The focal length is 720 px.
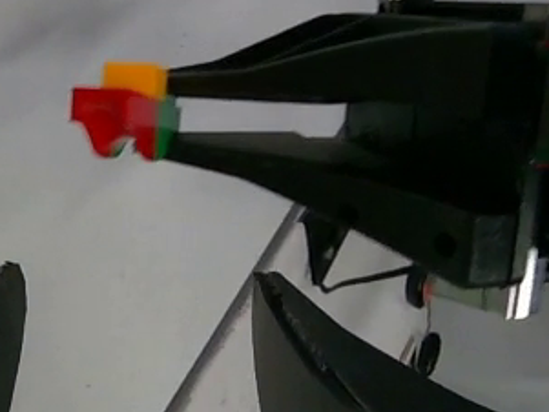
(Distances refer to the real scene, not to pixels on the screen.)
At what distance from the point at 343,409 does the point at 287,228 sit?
0.49 metres

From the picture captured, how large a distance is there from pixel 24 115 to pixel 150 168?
4.04 inches

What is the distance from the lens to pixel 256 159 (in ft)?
0.71

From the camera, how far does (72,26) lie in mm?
303

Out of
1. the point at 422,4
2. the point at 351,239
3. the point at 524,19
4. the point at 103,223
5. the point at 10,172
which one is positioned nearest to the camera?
the point at 524,19

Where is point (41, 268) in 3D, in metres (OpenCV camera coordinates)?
(-0.104, 0.028, 0.307)

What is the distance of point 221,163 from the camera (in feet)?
0.72

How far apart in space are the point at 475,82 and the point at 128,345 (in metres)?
0.27

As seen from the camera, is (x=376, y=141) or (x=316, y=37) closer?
(x=376, y=141)

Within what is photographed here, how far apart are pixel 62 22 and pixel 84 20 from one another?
0.01 metres

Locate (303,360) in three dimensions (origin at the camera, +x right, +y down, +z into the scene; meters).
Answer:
(0.004, 0.021, 0.100)

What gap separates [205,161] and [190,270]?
223mm

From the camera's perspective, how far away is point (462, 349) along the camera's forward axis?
3.925ft

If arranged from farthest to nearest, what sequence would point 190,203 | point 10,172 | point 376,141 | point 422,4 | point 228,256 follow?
point 228,256 > point 190,203 > point 10,172 > point 422,4 > point 376,141

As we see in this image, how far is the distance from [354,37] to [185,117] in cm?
18.8

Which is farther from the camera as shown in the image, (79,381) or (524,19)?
(79,381)

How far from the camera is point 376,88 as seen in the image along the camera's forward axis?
0.639 ft

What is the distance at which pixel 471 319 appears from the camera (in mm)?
1155

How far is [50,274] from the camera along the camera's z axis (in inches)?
12.33

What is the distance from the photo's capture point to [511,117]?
0.571ft

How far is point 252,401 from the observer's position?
54.7 cm

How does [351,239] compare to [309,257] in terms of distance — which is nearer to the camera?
[309,257]

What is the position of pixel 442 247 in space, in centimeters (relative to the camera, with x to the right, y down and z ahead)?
(4.2, 1.0, 19.1)
